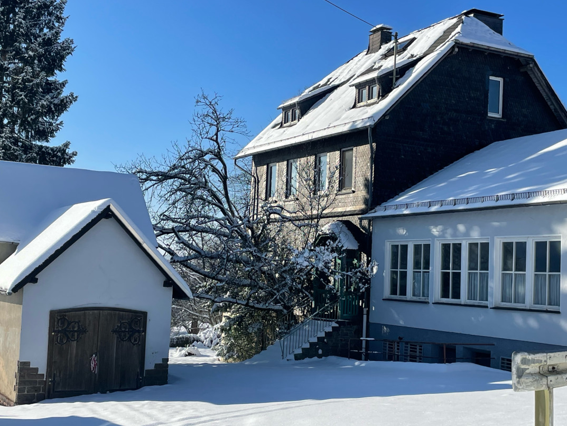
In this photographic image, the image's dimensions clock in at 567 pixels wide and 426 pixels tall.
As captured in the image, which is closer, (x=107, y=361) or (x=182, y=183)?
(x=107, y=361)

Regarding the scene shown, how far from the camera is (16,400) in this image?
1388 centimetres

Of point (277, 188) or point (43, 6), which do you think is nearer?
point (277, 188)

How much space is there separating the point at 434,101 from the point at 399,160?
2.47m

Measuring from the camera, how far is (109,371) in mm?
14800

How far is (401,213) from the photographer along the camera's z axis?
20.2 m

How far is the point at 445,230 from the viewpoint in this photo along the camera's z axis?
748 inches

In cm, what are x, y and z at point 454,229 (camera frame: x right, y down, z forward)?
(460, 45, 1869)

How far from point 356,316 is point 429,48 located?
979 cm

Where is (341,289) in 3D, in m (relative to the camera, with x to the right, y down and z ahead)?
(1.80, 2.38, 21.81)

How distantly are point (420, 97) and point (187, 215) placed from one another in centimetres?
883

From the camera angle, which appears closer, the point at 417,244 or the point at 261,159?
the point at 417,244

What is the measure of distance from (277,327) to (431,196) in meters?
6.46

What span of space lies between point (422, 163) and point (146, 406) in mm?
13458

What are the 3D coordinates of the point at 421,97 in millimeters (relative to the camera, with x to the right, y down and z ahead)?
(4588, -3818, 23056)

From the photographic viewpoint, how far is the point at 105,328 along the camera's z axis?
48.8ft

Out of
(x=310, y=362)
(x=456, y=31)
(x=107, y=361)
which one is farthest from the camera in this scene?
(x=456, y=31)

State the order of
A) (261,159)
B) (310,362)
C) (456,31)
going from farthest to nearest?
(261,159) → (456,31) → (310,362)

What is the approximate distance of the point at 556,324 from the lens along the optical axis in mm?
15701

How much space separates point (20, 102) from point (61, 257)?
19.6 meters

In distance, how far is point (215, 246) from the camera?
20.9 m

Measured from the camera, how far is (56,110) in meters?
32.5

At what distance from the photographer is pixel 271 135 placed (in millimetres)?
28770
